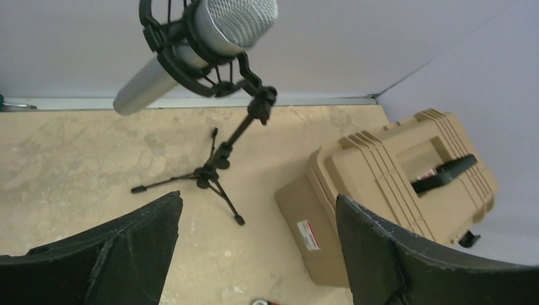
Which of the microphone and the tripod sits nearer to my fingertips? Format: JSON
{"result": "microphone"}
